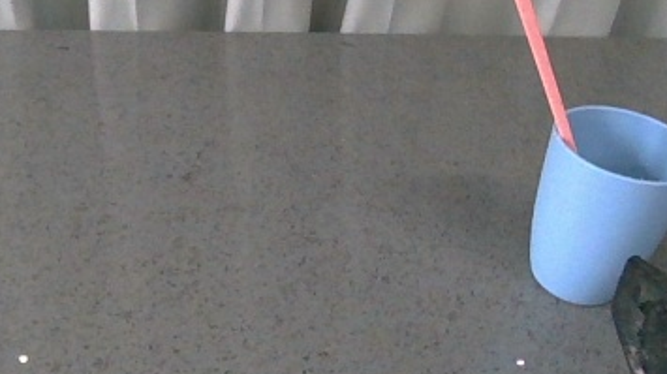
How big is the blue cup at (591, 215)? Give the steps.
Physical span: about 11.6 cm
Endpoints: (550, 290), (646, 115)
Span in pixels = sqrt((646 - 550)^2 + (290 - 115)^2) = 200 px
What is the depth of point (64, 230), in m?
0.491
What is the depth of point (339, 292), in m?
0.447
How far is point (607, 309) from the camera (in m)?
0.442
